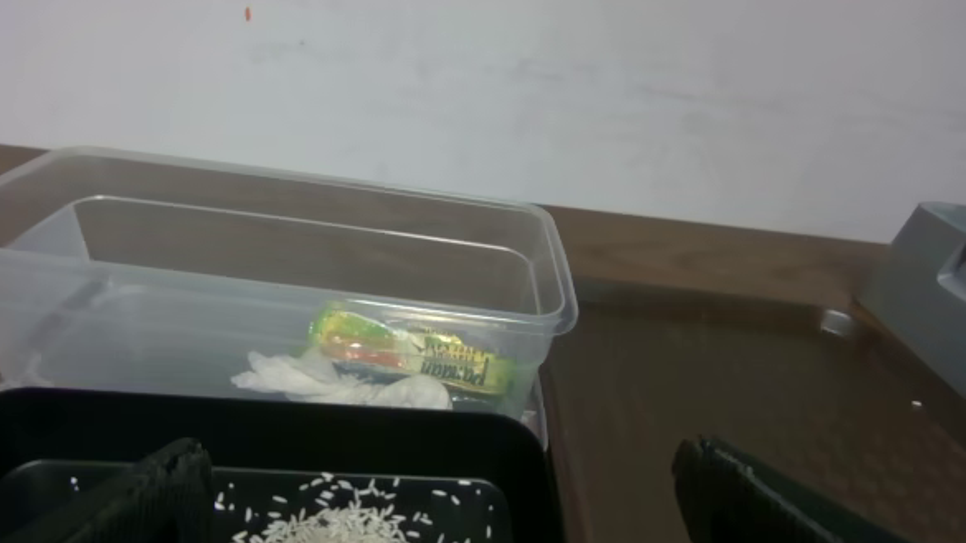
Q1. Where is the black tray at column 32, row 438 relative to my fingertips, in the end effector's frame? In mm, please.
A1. It's 201 mm to the left, 115 mm down and 128 mm forward in the gripper's frame.

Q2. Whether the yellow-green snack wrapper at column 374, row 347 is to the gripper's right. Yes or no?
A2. no

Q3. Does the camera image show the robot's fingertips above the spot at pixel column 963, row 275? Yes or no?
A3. No.

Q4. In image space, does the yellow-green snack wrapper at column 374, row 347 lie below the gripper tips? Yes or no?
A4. No.

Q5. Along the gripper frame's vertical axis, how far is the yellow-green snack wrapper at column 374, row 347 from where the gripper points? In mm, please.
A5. It's 78 mm down.

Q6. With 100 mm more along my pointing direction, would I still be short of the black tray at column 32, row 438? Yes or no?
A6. yes

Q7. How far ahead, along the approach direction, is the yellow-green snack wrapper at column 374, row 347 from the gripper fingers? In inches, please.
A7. I'd say 6.1 in.

